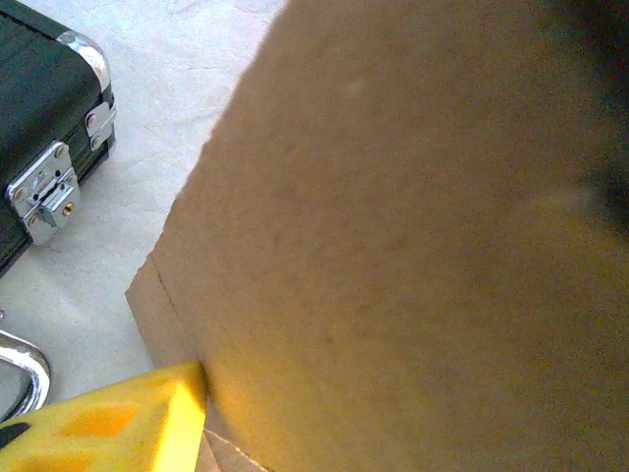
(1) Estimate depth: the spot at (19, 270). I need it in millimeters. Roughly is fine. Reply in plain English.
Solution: 155 mm or so.
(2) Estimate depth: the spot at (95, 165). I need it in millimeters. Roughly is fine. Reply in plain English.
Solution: 169 mm or so.
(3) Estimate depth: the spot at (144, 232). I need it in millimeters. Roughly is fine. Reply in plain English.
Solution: 181 mm or so.
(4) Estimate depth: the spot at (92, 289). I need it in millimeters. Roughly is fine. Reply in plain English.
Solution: 162 mm or so.
